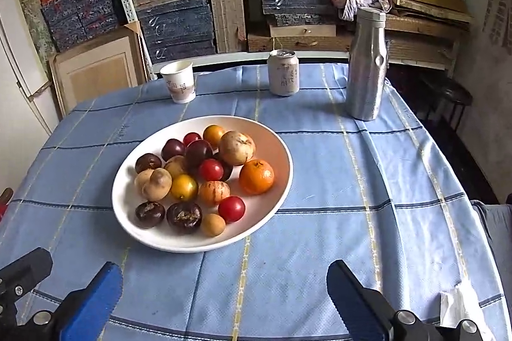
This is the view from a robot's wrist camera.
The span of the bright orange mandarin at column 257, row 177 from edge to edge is 1.8 inches.
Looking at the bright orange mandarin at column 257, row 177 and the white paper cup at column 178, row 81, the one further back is the white paper cup.
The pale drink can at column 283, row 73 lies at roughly 18.5 inches from the camera.
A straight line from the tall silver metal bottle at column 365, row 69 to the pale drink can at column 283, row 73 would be 6.5 inches long.
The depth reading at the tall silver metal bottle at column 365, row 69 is 14.2 inches.
